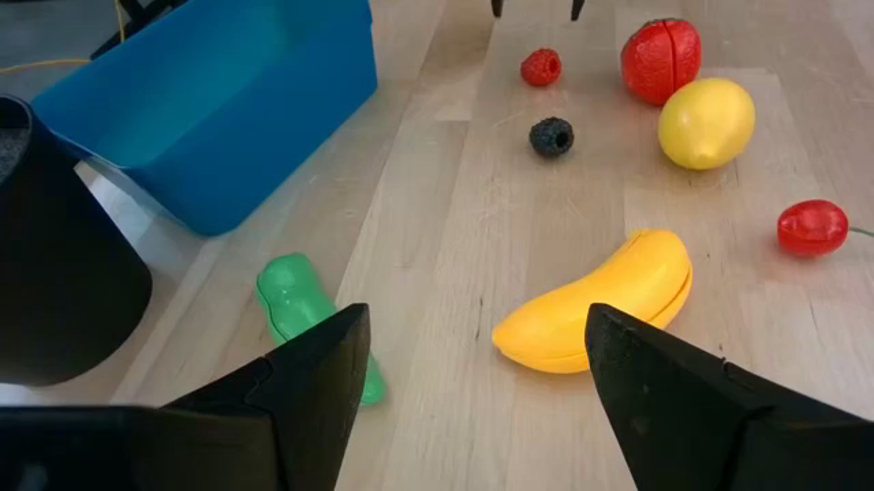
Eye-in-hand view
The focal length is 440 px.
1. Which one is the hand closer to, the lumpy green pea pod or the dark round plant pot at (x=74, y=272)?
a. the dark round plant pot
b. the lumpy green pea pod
b. the lumpy green pea pod
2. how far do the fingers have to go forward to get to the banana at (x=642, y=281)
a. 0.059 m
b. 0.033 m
a. 0.059 m
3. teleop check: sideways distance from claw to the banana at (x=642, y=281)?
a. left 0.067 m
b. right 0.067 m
b. right 0.067 m
